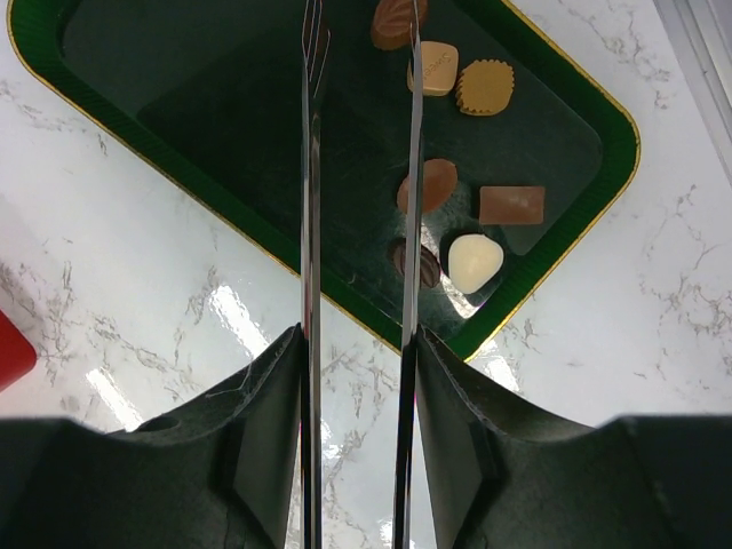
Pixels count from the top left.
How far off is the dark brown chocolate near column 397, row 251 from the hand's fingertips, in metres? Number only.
0.129
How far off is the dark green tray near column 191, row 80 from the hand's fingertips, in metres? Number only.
0.193
